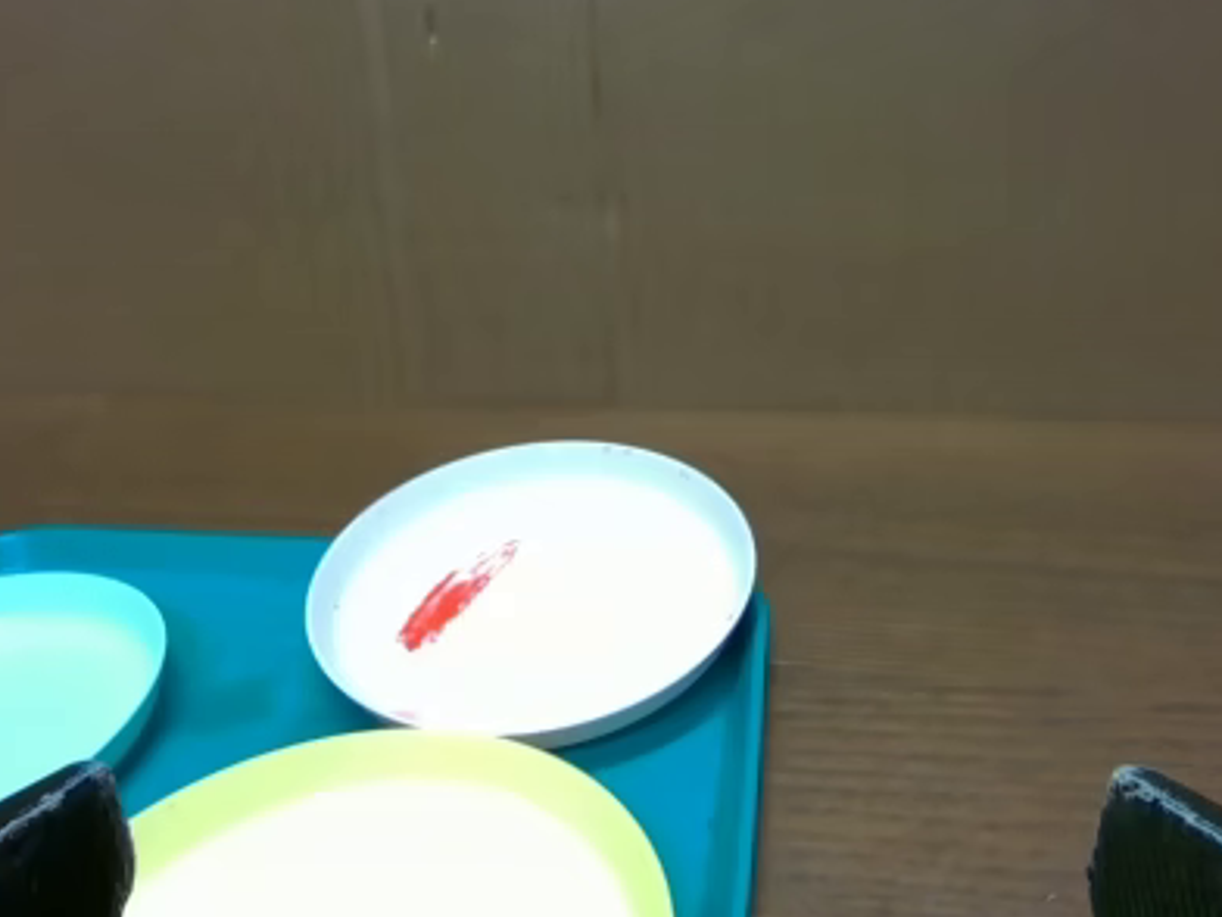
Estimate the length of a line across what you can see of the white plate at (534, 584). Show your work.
Actual size ~ 18.2 cm
Opposite edges: (310, 594), (749, 594)
Size in the image = 749 - 310 = 439 px
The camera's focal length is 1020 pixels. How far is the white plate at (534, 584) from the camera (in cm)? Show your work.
Distance = focal length * actual size / size in the image = 1020 * 18.2 / 439 = 42.3 cm
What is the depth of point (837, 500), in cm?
52.3
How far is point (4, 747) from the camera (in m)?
0.382
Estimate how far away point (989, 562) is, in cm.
46.0
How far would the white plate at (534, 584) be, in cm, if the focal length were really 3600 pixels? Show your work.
Distance = focal length * actual size / size in the image = 3600 * 18.2 / 439 = 149.2 cm
